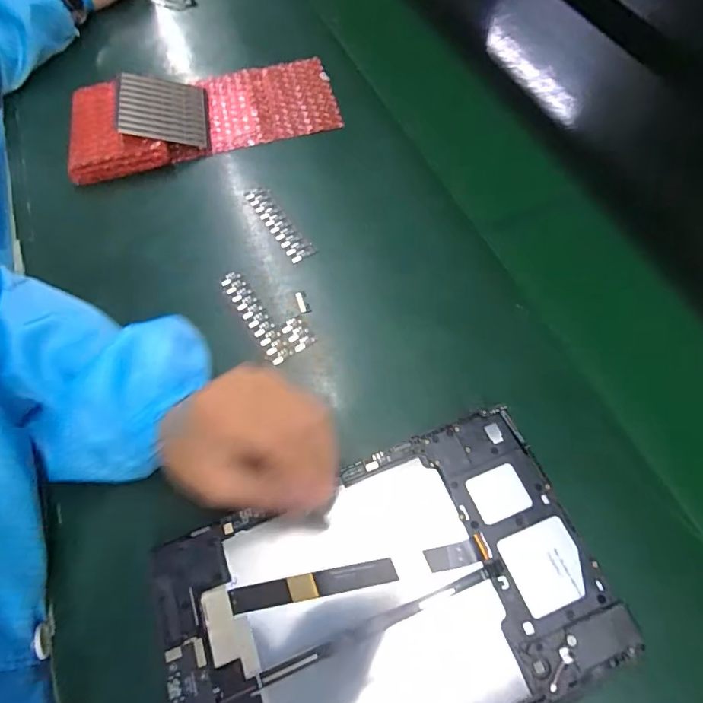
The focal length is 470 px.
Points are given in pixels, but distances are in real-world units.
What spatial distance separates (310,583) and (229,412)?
0.111m

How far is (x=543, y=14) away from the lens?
0.569 meters

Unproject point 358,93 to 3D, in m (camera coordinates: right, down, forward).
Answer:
(0.008, -0.276, 0.502)

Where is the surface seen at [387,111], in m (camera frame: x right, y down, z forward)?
(0.038, -0.254, 0.495)

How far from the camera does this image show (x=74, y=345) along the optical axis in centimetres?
30.7

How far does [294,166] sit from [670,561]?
438mm

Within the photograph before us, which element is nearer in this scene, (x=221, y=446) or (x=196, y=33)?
(x=221, y=446)

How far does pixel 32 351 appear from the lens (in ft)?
0.994

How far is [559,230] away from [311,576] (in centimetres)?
34.7

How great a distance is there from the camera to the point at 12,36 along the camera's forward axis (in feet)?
1.672

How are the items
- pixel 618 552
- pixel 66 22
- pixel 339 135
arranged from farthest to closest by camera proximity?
pixel 66 22 > pixel 339 135 > pixel 618 552

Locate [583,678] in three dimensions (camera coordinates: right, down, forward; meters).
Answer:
(0.119, 0.168, 0.240)

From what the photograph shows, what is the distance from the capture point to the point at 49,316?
316 mm

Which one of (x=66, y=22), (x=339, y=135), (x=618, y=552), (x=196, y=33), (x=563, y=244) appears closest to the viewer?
(x=618, y=552)

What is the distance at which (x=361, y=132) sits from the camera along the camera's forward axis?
48.0cm

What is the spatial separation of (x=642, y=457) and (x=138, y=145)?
19.40 inches

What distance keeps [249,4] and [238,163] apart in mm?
337

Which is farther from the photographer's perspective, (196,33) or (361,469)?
(196,33)

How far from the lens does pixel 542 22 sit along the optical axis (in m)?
0.568

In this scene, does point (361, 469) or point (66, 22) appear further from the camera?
point (66, 22)

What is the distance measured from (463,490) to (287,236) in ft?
0.841

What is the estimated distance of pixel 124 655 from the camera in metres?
0.297

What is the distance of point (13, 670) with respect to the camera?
0.819 ft
